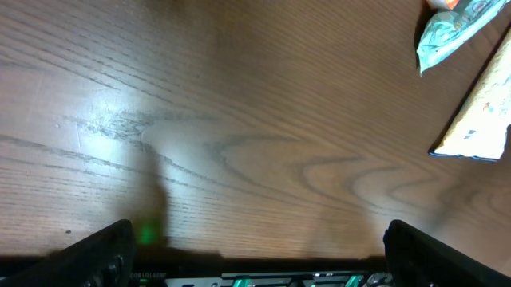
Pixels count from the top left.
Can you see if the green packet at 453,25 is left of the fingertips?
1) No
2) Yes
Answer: 1)
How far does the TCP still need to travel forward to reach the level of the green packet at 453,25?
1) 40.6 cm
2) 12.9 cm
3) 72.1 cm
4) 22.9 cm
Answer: 4)
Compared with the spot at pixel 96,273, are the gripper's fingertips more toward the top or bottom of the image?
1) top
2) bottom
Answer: 1)
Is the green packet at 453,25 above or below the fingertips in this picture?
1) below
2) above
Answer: 2)
